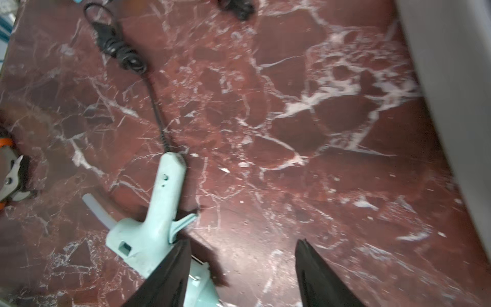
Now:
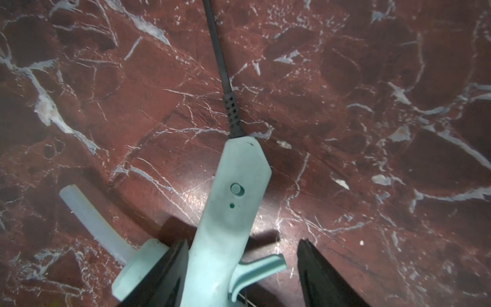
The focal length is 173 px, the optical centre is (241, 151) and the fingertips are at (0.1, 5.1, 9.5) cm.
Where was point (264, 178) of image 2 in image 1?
[178, 170]
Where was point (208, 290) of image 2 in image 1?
[153, 233]
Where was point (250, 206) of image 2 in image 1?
[172, 184]
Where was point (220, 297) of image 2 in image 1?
[161, 238]
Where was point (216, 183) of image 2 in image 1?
[157, 177]
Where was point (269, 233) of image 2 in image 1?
[193, 206]
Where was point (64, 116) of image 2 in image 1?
[87, 159]
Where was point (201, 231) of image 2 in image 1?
[150, 203]
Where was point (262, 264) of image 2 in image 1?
[185, 219]
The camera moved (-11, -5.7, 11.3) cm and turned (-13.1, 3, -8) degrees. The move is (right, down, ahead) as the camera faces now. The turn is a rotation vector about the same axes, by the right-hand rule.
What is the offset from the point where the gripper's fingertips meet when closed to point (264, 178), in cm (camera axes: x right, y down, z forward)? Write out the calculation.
Same point in image 1: (178, 170)
Lens distortion: small
With the camera's turn undone = (178, 170) rotated by (13.1, -3, 8) degrees = (168, 120)
Shift in x = 168 − 264 = -96 px
Pixels from centre = 168 − 241 = -73 px
Depth = (focal length × move right − pixels from centre × move ahead) ÷ shift = (173 × (-11) − (-73) × 11.3) ÷ (-96) = (-1903 − (-824.9)) ÷ (-96) = -1078.1 ÷ (-96) = 11.2 cm
Right of the camera = (x − centre x) × depth ÷ focal length = (264 − 241) × 11.2 ÷ 173 = 1.5 cm
Down from the camera = (y − centre y) × depth ÷ focal length = (178 − 151) × 11.2 ÷ 173 = 1.7 cm
From the fingertips = (right, down, depth) − fingertips = (1.5, 1.7, 11.2) − (0.1, 5.1, 9.5) = (1.4, -3.4, 1.7) cm
Would closing now pinch that exact spot? no
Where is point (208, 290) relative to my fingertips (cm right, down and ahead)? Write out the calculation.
Same point in image 1: (153, 233)
Lens distortion: small
With the camera's turn undone = (153, 233) rotated by (13.1, -3, 8) degrees = (140, 178)
Shift in y = 178 − 290 = -112 px
Pixels from centre = 178 − 151 = 27 px
Depth = (focal length × move down − pixels from centre × move ahead) ÷ shift = (173 × (-5.7) − 27 × 11.3) ÷ (-112) = (-986.1 − 305.1) ÷ (-112) = -1291.2 ÷ (-112) = 11.5 cm
Right of the camera ≈ -2.2 cm
Down from the camera ≈ 8.7 cm
From the fingertips = (right, down, depth) − fingertips = (-2.2, 8.7, 11.5) − (0.1, 5.1, 9.5) = (-2.3, 3.6, 2.0) cm
Would closing now pinch that exact spot? no
